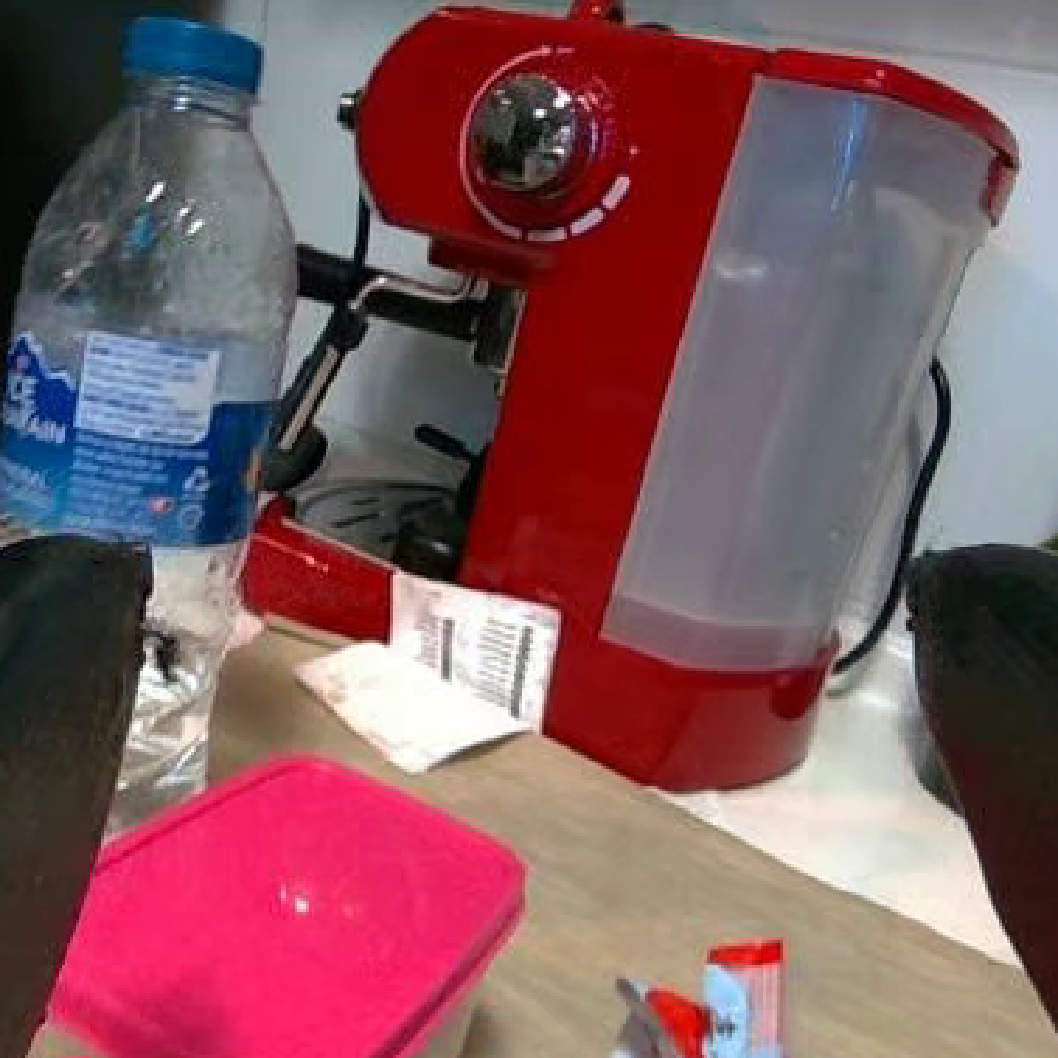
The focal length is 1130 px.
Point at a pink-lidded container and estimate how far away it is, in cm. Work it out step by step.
Pixel: (287, 935)
Edge pixels: (127, 834), (428, 1035)
Apparent size = sqrt((428 - 127)^2 + (1035 - 834)^2) = 362 px
Actual size ≈ 6.3 cm
Distance from the camera = focal length * actual size / apparent size = 1130 * 6.3 / 362 = 19.7 cm
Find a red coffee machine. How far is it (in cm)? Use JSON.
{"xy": [674, 399], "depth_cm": 41.7}
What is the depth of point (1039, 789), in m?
0.08
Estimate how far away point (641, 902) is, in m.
0.35
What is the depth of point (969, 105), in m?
0.42
